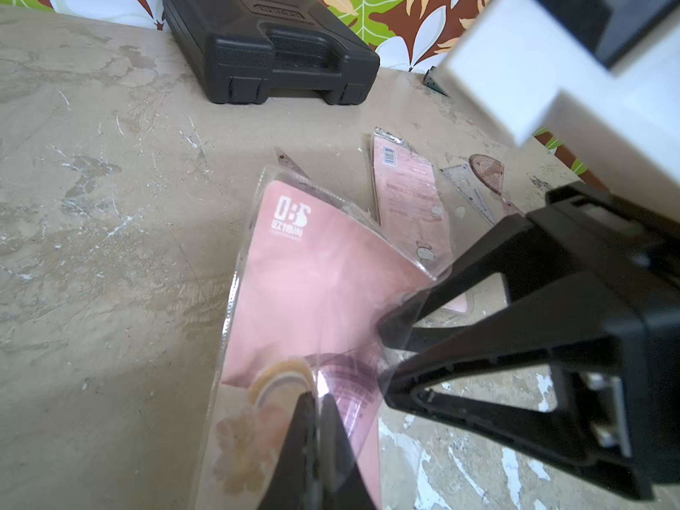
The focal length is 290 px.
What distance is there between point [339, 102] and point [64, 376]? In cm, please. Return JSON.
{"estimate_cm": 39.1}
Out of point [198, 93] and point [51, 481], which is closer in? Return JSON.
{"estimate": "point [51, 481]"}
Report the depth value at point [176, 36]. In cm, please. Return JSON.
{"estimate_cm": 33.1}
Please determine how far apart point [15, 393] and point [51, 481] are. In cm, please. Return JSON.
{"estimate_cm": 4.3}
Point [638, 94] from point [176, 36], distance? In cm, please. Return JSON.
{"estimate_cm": 43.3}
